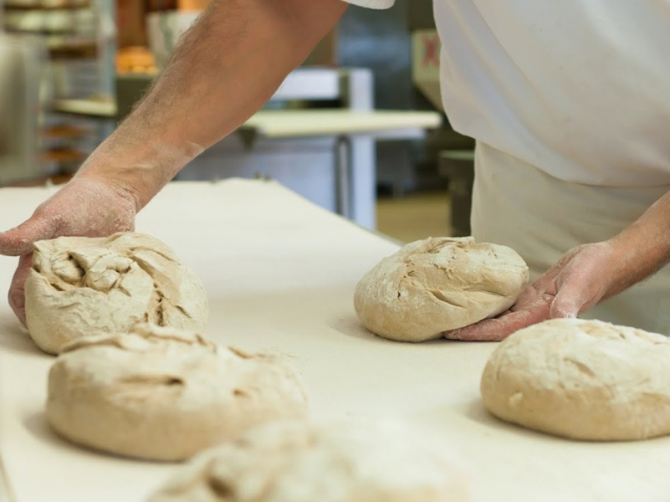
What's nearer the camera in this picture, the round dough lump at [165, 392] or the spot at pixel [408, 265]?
The round dough lump at [165, 392]
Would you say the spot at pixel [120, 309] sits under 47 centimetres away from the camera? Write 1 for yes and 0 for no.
0
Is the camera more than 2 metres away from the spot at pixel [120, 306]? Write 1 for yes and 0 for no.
0
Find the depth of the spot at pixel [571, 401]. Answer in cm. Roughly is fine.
97 centimetres
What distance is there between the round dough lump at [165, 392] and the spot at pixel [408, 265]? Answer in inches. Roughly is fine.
13 inches
